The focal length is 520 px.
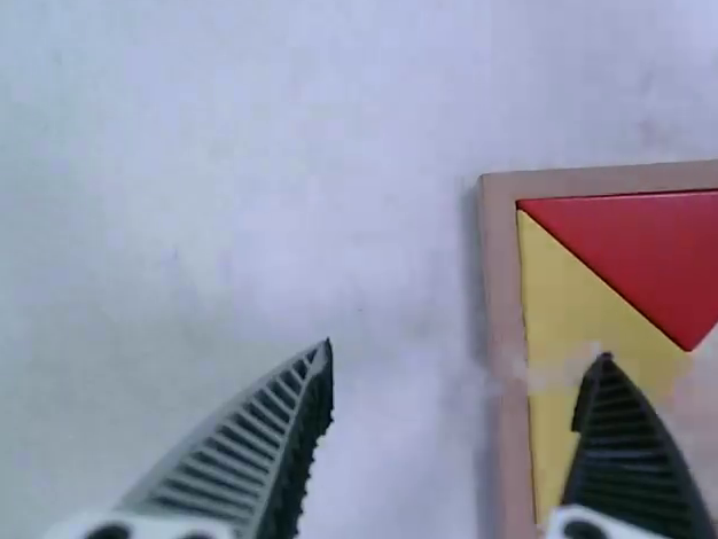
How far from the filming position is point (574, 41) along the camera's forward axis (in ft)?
0.560

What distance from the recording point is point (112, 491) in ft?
0.535

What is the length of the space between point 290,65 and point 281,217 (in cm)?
5.2

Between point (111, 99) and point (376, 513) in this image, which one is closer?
point (376, 513)

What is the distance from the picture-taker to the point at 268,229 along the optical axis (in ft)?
0.557

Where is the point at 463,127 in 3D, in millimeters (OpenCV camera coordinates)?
(34, -46, 170)

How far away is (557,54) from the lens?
0.560 ft

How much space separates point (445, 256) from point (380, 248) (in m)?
0.021

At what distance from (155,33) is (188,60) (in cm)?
1.6

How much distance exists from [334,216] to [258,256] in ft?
0.092

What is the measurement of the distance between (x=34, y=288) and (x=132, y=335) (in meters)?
0.037

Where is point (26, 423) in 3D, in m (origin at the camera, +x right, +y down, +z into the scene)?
(-0.107, 0.050, 0.168)

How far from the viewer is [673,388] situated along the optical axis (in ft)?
0.507

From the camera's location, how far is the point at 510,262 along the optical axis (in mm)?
162

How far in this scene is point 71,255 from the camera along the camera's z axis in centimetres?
17.3

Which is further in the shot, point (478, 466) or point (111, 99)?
point (111, 99)

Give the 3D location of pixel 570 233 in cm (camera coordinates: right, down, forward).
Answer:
(6.5, -1.1, 15.9)

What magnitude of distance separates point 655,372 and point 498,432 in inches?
1.98

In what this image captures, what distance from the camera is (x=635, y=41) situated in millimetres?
169

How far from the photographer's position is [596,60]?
169 millimetres
